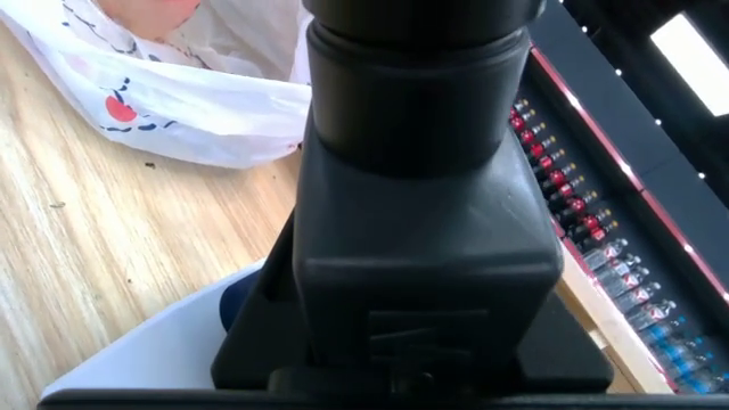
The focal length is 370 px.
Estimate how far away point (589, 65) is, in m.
1.83
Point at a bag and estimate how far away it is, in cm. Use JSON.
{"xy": [196, 97], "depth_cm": 19.3}
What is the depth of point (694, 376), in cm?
162.8
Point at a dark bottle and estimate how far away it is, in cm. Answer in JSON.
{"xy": [594, 240], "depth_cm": 174.8}
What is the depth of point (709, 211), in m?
1.64
